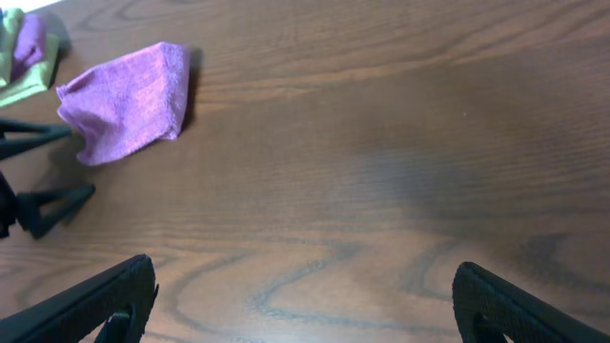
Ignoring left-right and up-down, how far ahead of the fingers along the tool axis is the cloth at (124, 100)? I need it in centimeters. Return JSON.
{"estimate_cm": 31.9}

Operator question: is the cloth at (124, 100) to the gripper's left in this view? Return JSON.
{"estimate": true}

